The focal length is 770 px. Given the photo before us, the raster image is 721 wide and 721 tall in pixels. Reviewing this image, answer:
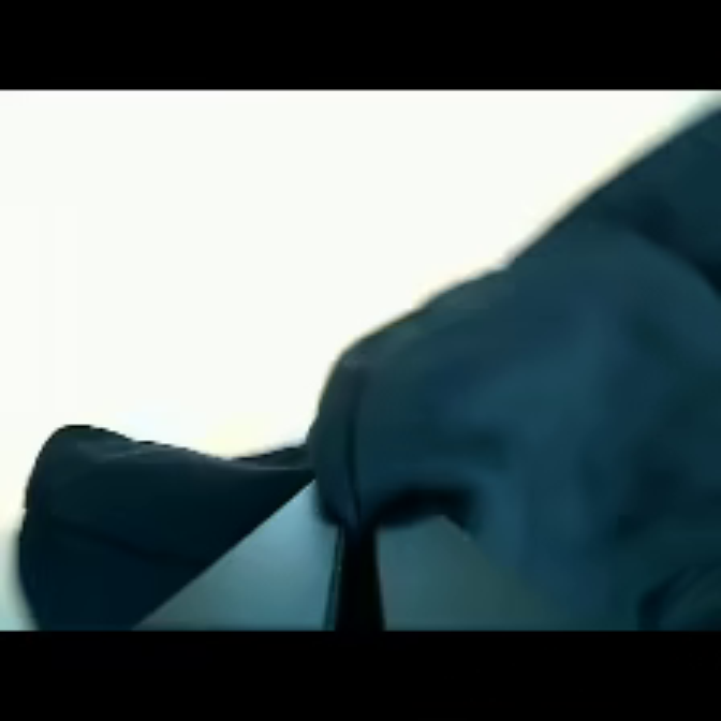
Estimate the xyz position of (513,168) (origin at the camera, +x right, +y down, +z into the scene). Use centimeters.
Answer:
(12.1, -13.9, 52.6)

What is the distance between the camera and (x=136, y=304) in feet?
1.469

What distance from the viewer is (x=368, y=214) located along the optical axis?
49.7cm

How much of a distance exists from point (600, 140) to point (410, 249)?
0.169 m

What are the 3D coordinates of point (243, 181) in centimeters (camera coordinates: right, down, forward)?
(-5.7, -11.8, 47.8)

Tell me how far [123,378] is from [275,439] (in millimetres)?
94

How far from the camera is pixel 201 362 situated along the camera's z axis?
1.488 feet

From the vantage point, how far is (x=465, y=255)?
51.2cm

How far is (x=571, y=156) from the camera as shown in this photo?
53.9 centimetres

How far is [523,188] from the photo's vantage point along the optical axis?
1.731 feet

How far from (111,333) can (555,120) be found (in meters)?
0.334

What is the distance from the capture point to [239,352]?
462 millimetres

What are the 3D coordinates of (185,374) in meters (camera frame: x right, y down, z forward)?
(-0.088, 0.001, 0.449)

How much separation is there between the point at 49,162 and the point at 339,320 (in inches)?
7.62

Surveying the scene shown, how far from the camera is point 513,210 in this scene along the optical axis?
525 mm

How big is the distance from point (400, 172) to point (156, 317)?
18.5cm

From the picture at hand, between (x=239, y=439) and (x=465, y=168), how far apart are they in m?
0.234

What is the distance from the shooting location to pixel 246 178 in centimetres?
47.9
